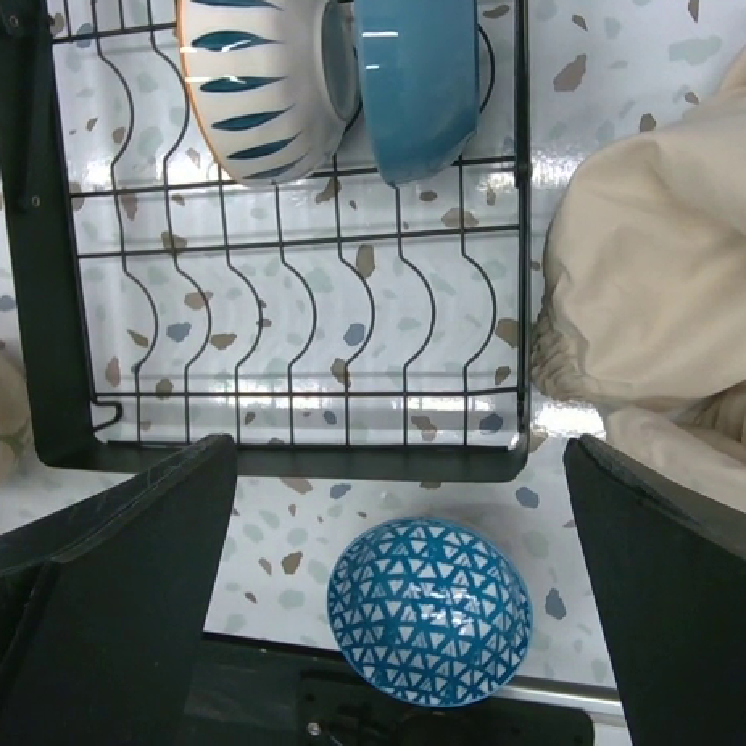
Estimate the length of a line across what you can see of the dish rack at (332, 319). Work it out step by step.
Actual span ~ 29.2 cm
Edge pixels: (8, 227), (529, 227)
Span in the image = 529 - 8 = 521 px
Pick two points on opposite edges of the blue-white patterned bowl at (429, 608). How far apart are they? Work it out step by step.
Actual span ~ 11.8 cm
Edge pixels: (336, 566), (523, 659)
Span in the image = sqrt((523 - 336)**2 + (659 - 566)**2) = 209 px
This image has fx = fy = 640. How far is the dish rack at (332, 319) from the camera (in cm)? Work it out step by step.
Distance from the camera = focal length * actual span / span in the image = 640 * 29.2 / 521 = 35.9 cm
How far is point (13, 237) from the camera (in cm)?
35.1
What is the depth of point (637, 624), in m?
0.10
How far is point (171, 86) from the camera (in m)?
0.39
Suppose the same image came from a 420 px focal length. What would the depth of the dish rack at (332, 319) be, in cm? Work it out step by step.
Distance from the camera = focal length * actual span / span in the image = 420 * 29.2 / 521 = 23.5 cm
